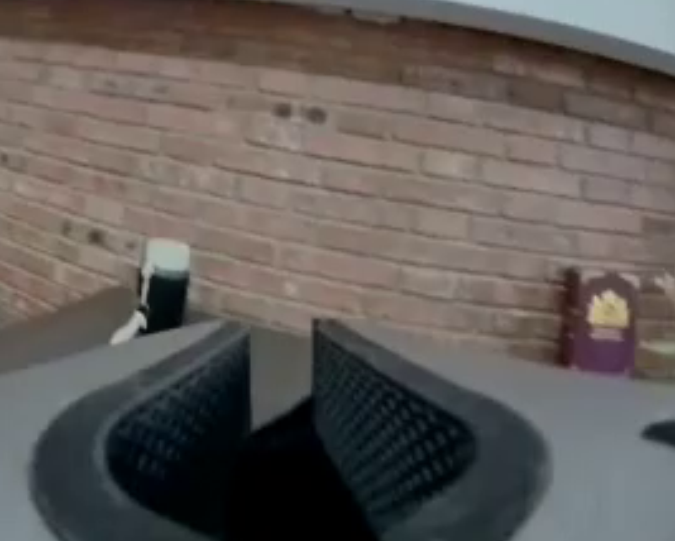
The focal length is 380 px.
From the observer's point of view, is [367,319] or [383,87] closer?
[383,87]

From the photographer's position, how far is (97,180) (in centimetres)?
77.0

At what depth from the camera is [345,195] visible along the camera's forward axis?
2.546ft

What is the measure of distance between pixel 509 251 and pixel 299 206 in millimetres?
448

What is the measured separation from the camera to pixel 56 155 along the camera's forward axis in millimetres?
757

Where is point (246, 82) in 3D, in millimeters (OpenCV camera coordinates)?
(-191, -394, 723)

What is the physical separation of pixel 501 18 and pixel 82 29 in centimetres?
99.1

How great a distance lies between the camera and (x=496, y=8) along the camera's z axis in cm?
56.9

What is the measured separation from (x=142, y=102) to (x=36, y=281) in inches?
21.64

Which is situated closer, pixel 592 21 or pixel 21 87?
pixel 592 21

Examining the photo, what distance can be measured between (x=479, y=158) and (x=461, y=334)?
0.368m

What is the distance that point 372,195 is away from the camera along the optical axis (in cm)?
77.6

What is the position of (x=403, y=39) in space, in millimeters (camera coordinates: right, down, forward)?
(157, -474, 704)

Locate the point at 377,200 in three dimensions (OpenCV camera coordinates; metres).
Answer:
(0.084, -0.138, 0.779)

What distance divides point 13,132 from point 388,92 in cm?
97.0

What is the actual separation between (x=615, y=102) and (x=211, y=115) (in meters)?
0.925

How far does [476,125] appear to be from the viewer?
2.448ft

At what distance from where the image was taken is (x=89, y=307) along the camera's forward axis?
662 mm

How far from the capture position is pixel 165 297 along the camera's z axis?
631mm

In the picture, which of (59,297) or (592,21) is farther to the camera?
(59,297)

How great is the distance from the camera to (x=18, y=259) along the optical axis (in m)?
0.817
